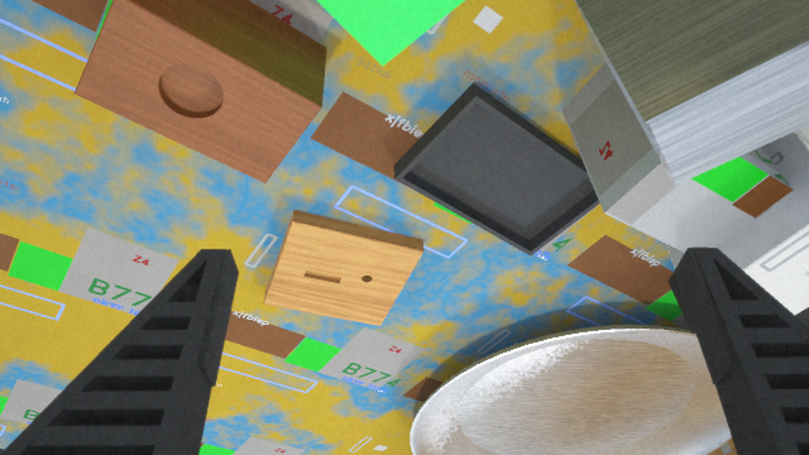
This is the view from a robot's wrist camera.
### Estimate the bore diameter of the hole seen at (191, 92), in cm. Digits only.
2.3

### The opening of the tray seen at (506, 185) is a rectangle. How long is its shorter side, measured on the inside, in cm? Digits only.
5.4

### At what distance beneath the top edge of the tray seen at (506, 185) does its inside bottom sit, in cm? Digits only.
0.8

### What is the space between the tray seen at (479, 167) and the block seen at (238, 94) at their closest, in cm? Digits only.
6.1

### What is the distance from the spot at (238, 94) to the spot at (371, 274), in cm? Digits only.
15.5

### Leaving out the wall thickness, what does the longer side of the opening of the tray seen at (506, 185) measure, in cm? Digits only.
9.2

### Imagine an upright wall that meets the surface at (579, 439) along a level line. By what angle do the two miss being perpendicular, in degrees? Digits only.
0

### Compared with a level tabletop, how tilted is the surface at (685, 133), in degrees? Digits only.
0

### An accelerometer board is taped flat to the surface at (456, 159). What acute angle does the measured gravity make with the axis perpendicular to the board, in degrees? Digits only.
0

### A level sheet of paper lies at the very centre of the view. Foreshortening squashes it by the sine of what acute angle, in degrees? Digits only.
45

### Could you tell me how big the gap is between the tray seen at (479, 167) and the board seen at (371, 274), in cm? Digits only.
3.3

